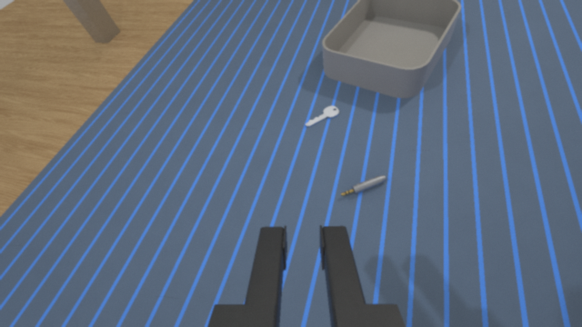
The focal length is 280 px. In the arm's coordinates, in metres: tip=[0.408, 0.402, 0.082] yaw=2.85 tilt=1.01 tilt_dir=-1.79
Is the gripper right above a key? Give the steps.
Key: at (326, 114)
Going straight down, the gripper lands at: (317, 281)
Gap right in the image ≈ 0.021 m
Gap up in the image ≈ 0.202 m
Image right, in the arm's axes = (cos(yaw), sin(yaw)) = (cos(2.85), sin(2.85)) = (-0.958, 0.287)
Image up, in the arm's axes = (-sin(yaw), cos(yaw)) = (-0.287, -0.958)
Move = gap right × image right + gap up × image up = 0.021 × (-0.958, 0.287) + 0.202 × (-0.287, -0.958) = (-0.078, -0.187) m
New position = tip + move = (0.408, 0.402) + (-0.078, -0.187) = (0.330, 0.215) m
Length of the move = √((-0.078)² + (-0.187)²) = 0.203 m
Lined up (within 0.02 m)? 0.203 ≥ 0.02, so no
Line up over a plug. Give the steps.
Plug: at (366, 184)
Going straight down, the gripper lands at: (317, 281)
Gap right in the image ≈ 0.055 m
Gap up in the image ≈ 0.092 m
Image right, in the arm's axes = (cos(yaw), sin(yaw)) = (cos(2.85), sin(2.85)) = (-0.958, 0.287)
Image up, in the arm's axes = (-sin(yaw), cos(yaw)) = (-0.287, -0.958)
Move = gap right × image right + gap up × image up = 0.055 × (-0.958, 0.287) + 0.092 × (-0.287, -0.958) = (-0.079, -0.072) m
New position = tip + move = (0.408, 0.402) + (-0.079, -0.072) = (0.329, 0.330) m
Length of the move = √((-0.079)² + (-0.072)²) = 0.107 m
Lined up to begin with (within 0.02 m)? 0.107 ≥ 0.02, so no
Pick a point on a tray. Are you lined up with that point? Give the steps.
Tray: at (390, 43)
Going straight down, the gripper lands at: (317, 281)
Gap right in the image ≈ 0.127 m
Gap up in the image ≈ 0.341 m
Image right, in the arm's axes = (cos(yaw), sin(yaw)) = (cos(2.85), sin(2.85)) = (-0.958, 0.287)
Image up, in the arm's axes = (-sin(yaw), cos(yaw)) = (-0.287, -0.958)
Move = gap right × image right + gap up × image up = 0.127 × (-0.958, 0.287) + 0.341 × (-0.287, -0.958) = (-0.220, -0.290) m
New position = tip + move = (0.408, 0.402) + (-0.220, -0.290) = (0.188, 0.112) m
Length of the move = √((-0.220)² + (-0.290)²) = 0.364 m
Lined up (within 0.02 m)? 0.364 ≥ 0.02, so no
